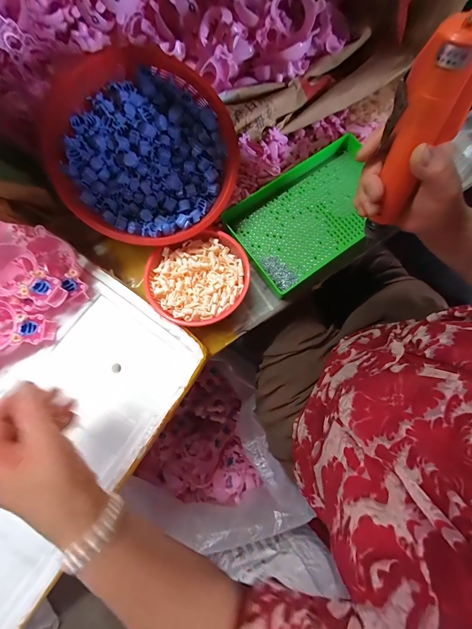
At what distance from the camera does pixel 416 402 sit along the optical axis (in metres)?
0.244

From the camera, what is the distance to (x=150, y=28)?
16.52 inches

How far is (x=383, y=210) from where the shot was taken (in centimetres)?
27.9

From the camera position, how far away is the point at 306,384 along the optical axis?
449mm

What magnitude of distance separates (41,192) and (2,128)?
116 mm

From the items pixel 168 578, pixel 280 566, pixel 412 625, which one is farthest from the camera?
pixel 280 566

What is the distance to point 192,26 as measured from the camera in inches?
16.28

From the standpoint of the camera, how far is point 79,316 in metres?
0.389

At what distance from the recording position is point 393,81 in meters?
0.406

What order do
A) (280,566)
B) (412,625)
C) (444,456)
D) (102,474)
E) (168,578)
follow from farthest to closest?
1. (280,566)
2. (102,474)
3. (168,578)
4. (444,456)
5. (412,625)

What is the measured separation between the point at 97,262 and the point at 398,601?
18.29 inches

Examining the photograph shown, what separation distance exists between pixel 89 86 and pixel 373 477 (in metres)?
0.568

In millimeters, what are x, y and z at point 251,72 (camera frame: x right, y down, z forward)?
(24, -384, 435)

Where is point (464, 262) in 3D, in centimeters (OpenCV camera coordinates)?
(26.1, -6.0, 31.8)

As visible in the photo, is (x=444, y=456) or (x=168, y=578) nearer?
(x=444, y=456)

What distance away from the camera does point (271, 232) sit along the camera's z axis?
16.65 inches

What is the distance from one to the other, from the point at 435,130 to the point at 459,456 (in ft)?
0.744

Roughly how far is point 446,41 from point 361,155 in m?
0.096

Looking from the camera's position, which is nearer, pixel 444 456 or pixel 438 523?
pixel 438 523

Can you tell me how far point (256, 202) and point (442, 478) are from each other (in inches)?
14.93

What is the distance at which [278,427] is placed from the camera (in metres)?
0.471

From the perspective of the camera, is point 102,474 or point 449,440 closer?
point 449,440

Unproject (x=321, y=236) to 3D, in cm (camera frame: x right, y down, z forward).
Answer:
(12.7, -11.7, 41.8)
